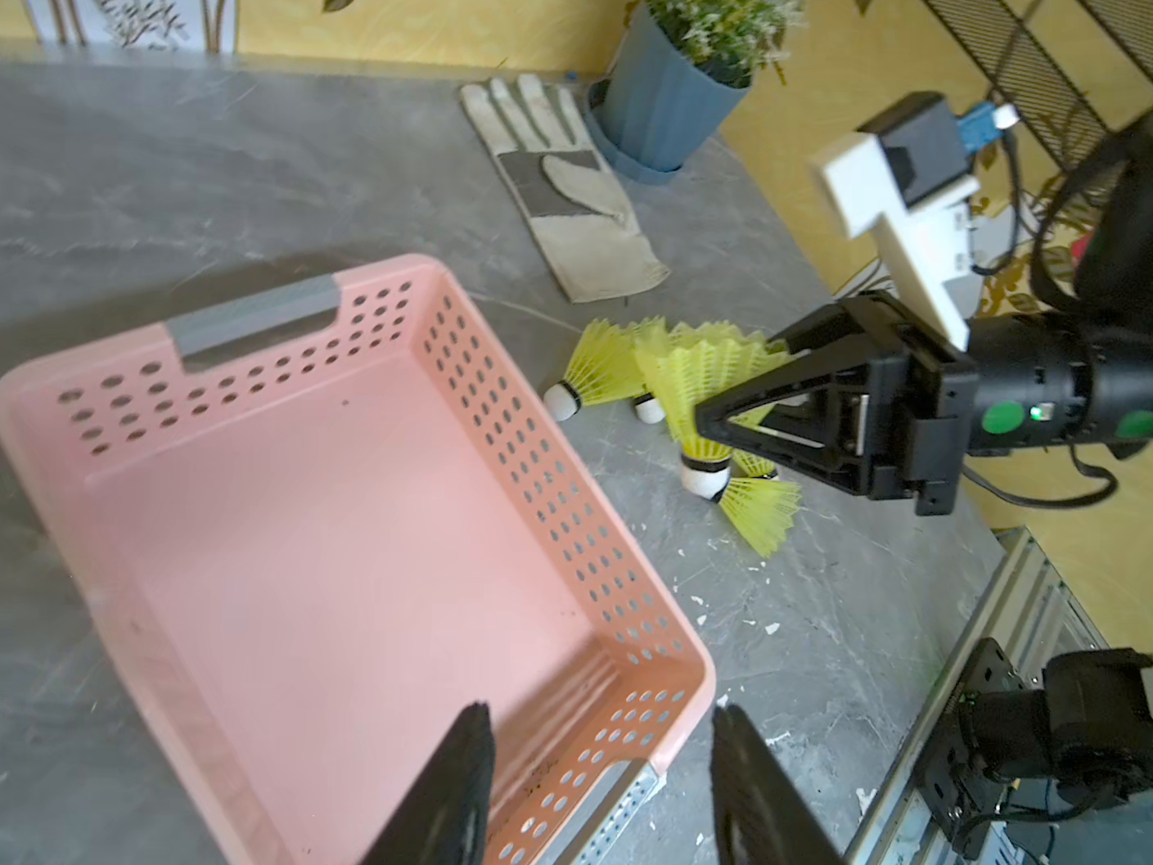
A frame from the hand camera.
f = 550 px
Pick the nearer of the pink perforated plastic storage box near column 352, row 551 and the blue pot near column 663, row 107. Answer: The pink perforated plastic storage box is nearer.
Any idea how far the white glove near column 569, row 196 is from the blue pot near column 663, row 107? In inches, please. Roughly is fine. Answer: ~5in
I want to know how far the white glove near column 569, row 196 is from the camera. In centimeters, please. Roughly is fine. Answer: 54cm, roughly.
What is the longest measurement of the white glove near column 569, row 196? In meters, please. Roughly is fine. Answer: Best guess, 0.25m.
